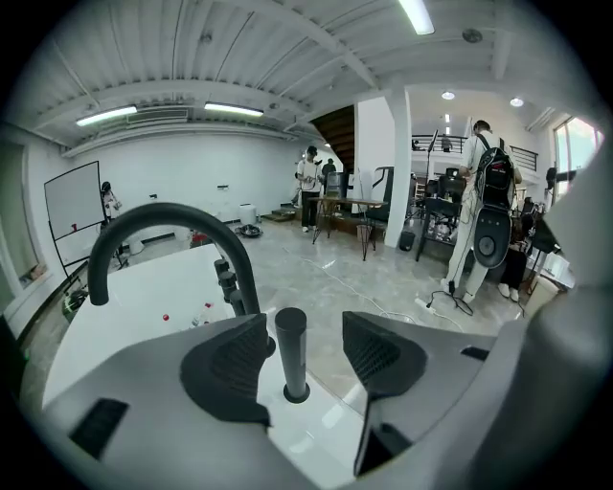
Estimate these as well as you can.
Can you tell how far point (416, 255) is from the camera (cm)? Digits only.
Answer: 199.2
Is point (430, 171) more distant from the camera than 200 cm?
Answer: yep
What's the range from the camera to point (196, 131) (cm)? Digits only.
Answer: 259.9
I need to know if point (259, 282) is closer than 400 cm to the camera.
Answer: yep
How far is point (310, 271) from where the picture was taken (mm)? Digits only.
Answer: 1651
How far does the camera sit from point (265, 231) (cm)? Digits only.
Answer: 321.0
